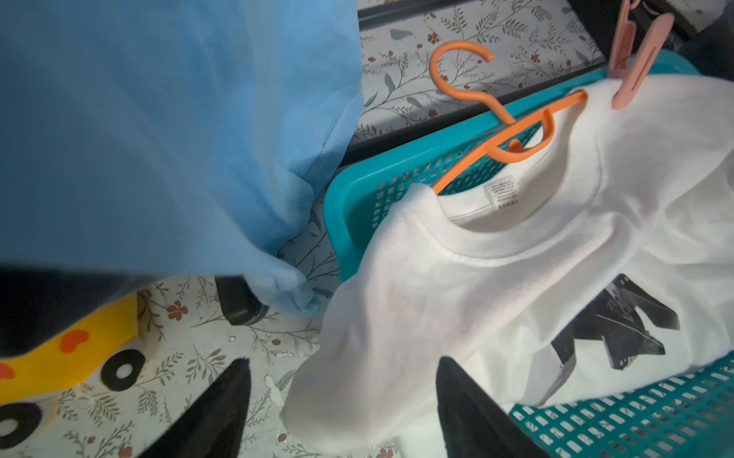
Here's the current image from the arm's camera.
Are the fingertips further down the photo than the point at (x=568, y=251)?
yes

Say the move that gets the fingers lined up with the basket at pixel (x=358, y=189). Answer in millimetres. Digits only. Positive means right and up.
(+6, +26)

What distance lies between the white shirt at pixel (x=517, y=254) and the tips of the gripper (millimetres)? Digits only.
140

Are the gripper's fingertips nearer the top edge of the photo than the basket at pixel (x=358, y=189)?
no

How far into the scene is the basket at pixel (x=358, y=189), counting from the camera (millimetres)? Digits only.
187

